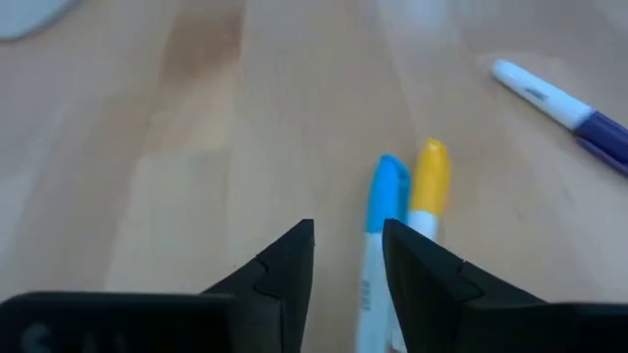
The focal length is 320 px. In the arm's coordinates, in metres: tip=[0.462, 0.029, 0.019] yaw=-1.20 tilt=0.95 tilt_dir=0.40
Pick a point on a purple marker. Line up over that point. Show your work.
Purple marker: at (601, 133)
Going straight down, the gripper lands at: (344, 257)
Error right in the image ~ 0.120 m
Error up in the image ~ 0.053 m
Image right, in the arm's axes = (cos(yaw), sin(yaw)) = (cos(-1.20), sin(-1.20)) = (0.362, -0.932)
Image up, in the arm's axes = (-sin(yaw), cos(yaw)) = (0.932, 0.362)
Move = error right * image right + error up * image up = 0.120 * (0.362, -0.932) + 0.053 * (0.932, 0.362) = (0.093, -0.093) m
New position = tip + move = (0.462, 0.029) + (0.093, -0.093) = (0.555, -0.064) m
Distance to move = sqrt(0.093**2 + (-0.093)**2) = 0.132 m
Lined up before the move (within 0.02 m)? 0.132 >= 0.02, so no
